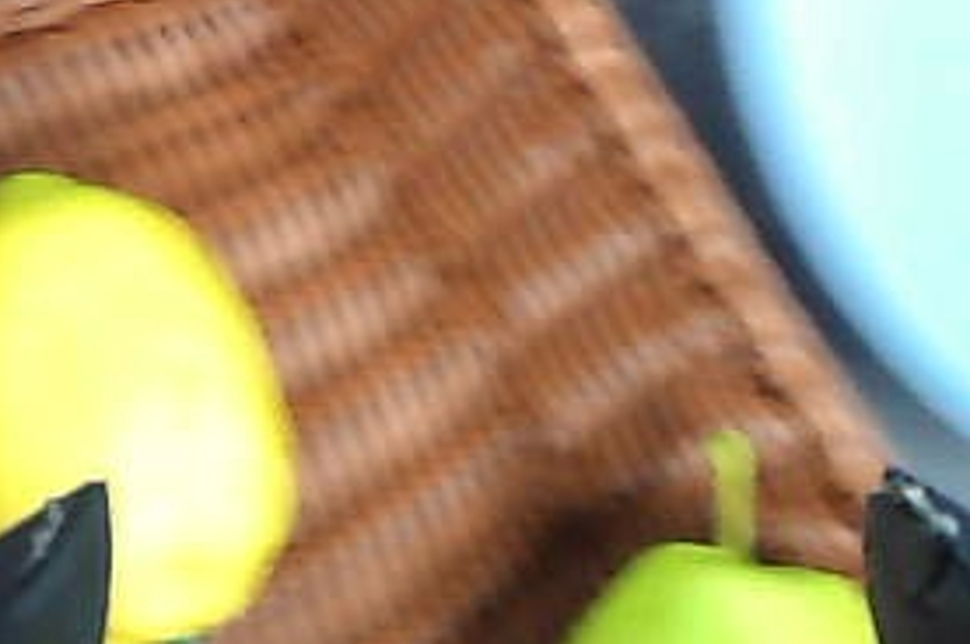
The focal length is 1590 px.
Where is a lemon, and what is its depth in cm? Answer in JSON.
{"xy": [75, 344], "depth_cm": 24.3}
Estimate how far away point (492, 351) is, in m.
0.323
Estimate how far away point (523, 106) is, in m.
0.307
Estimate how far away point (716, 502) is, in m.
0.292
